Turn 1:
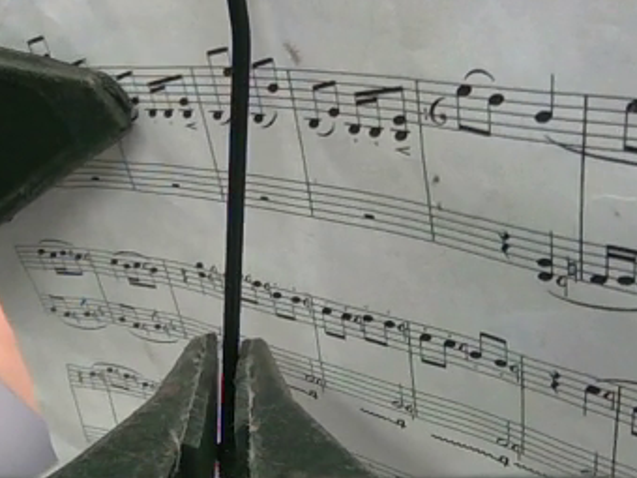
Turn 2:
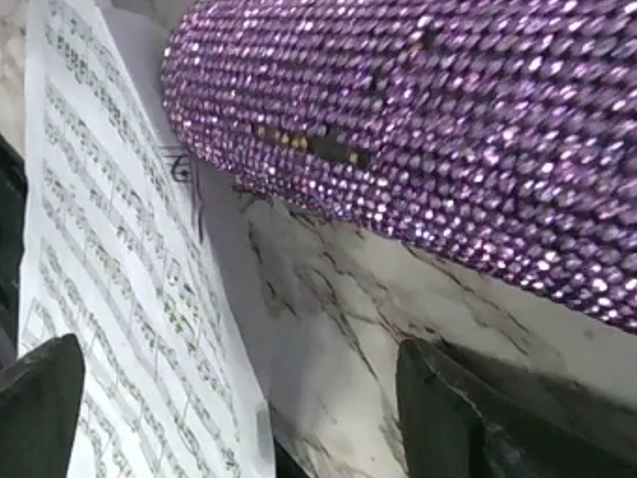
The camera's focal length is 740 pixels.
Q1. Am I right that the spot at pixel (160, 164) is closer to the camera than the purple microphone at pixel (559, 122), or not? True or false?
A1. False.

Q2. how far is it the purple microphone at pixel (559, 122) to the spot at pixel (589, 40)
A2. 0.009 metres.

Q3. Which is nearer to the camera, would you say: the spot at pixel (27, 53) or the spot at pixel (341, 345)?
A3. The spot at pixel (341, 345).

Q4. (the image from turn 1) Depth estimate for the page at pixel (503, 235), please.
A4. 0.137 metres.

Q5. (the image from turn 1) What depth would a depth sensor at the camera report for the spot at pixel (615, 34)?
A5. 0.113 metres.

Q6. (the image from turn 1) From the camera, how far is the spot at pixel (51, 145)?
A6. 0.148 metres.

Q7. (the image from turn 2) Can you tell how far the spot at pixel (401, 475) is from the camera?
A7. 0.166 metres.

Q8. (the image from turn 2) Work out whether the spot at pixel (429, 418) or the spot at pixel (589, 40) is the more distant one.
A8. The spot at pixel (429, 418).

